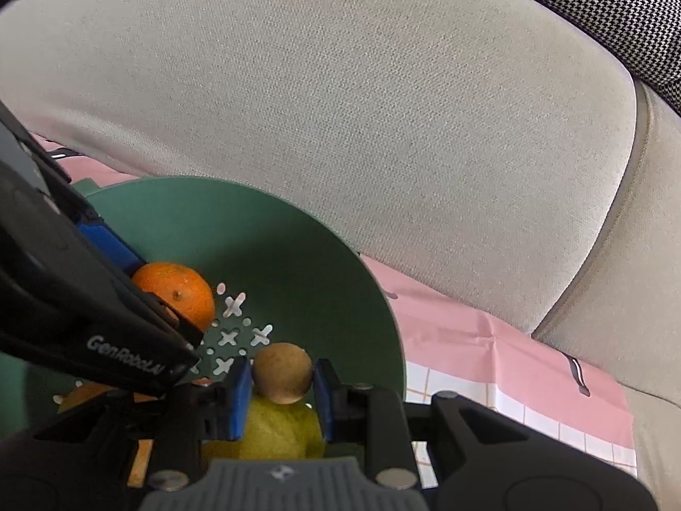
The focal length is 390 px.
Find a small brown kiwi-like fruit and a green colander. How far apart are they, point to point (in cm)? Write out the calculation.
Small brown kiwi-like fruit: at (282, 370), depth ≈ 14.7 cm
Green colander: at (284, 279), depth ≈ 23.7 cm
Gap in the image plane ≈ 3.5 cm
Depth gap = 23.7 - 14.7 = 9.0 cm
Straight-line distance = √(gap in the image plane² + depth gap²) = √(3.5² + 9.0²) = 9.7 cm
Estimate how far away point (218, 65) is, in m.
0.308
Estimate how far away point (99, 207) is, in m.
0.197
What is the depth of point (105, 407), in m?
0.084
